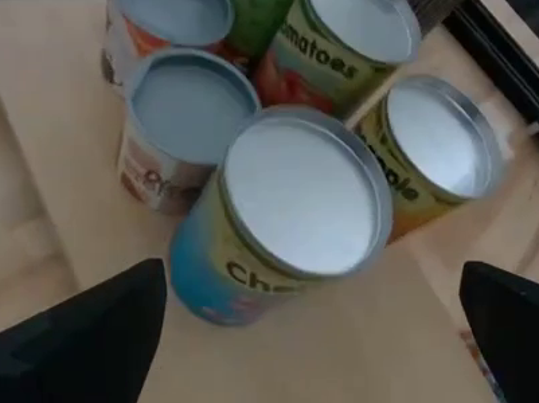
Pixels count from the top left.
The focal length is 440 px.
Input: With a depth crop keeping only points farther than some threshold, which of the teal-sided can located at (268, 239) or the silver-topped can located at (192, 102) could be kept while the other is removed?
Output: The silver-topped can.
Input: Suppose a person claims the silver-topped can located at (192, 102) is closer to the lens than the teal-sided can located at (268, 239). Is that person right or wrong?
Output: Wrong.
